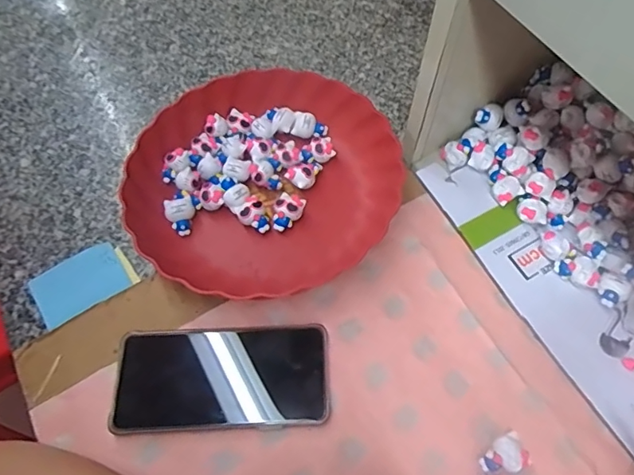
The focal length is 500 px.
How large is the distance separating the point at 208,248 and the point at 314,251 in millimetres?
98

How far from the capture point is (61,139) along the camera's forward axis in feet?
1.705

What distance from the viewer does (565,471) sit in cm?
37.6

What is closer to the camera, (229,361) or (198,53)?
(229,361)

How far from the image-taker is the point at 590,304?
42.4cm

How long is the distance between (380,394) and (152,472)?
178 millimetres

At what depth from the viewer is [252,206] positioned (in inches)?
18.03

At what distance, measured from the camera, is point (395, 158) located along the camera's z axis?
45.0 cm

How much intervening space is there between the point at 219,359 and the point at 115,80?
342 millimetres

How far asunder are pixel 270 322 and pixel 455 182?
0.708 feet

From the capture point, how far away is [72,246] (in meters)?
0.467

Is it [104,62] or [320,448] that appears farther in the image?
[104,62]

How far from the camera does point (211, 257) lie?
459 mm

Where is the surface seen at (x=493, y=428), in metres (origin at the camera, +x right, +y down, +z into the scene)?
(0.139, 0.149, 0.395)

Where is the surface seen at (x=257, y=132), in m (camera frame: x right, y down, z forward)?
(-0.059, -0.106, 0.506)

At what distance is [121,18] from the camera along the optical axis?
60.4 cm

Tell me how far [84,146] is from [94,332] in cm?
20.1

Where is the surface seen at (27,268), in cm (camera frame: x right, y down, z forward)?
(-25.3, 2.7, 45.4)

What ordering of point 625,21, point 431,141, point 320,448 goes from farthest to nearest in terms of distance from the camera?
point 431,141
point 320,448
point 625,21

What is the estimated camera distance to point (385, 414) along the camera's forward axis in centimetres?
39.8

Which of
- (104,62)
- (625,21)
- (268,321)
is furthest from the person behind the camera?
(104,62)

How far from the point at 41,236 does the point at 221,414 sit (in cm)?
23.8
